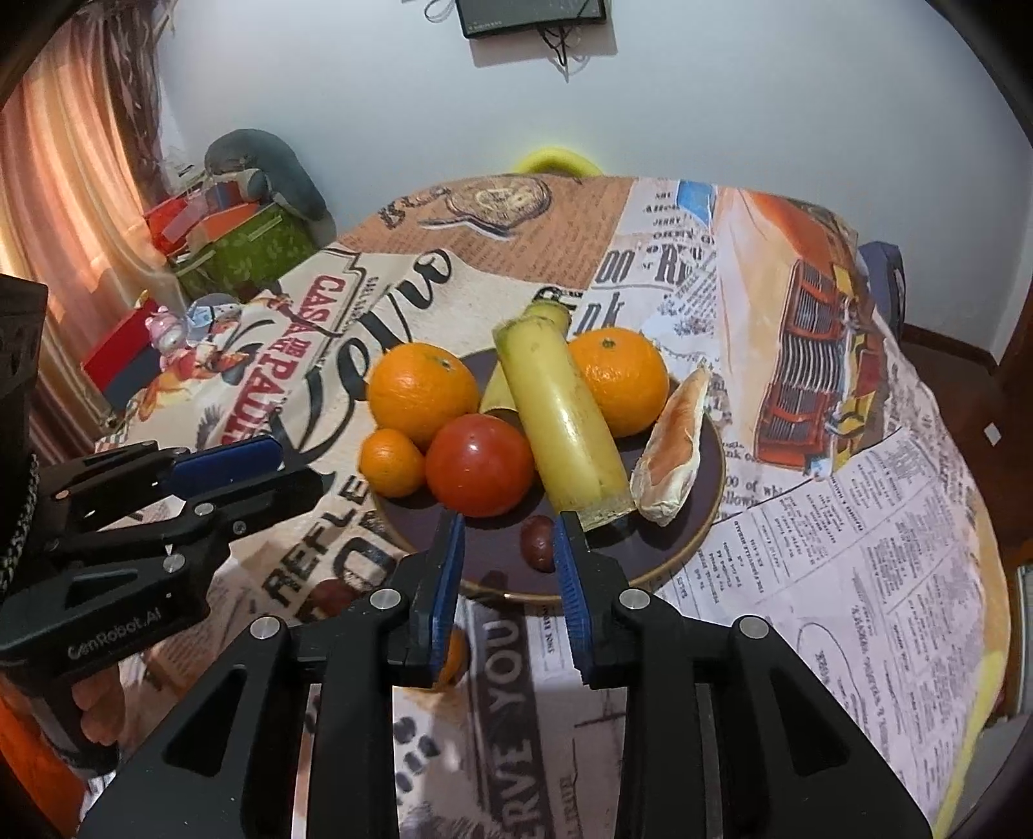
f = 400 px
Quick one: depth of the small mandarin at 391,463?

About 175 millimetres

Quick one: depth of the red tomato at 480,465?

About 170 millimetres

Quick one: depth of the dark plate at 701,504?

About 169 millimetres

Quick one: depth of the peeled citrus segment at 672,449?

About 168 millimetres

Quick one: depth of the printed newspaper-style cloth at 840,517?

About 154 millimetres

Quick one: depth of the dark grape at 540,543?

About 159 millimetres

